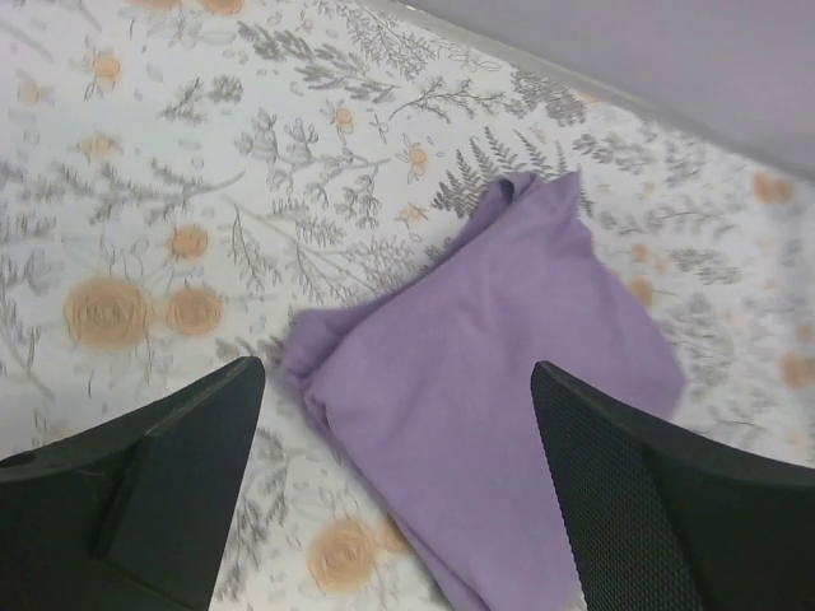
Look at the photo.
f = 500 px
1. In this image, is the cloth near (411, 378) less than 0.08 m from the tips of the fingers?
No.
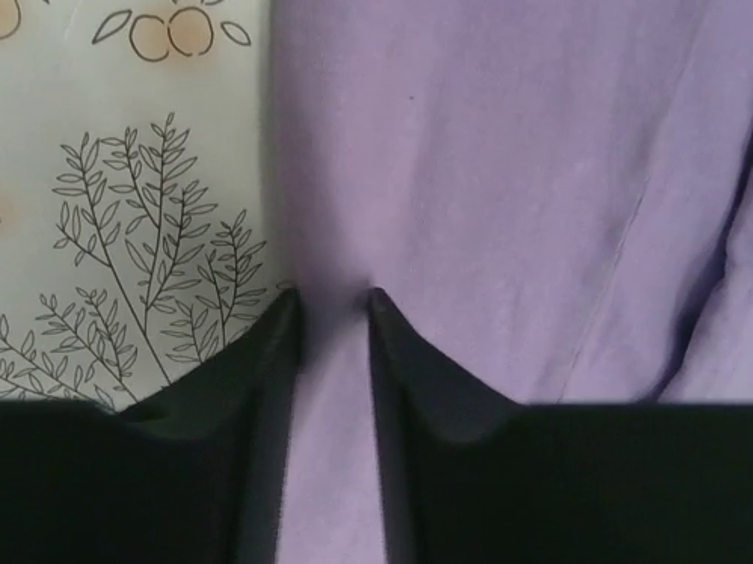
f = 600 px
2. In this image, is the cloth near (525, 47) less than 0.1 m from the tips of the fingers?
Yes.
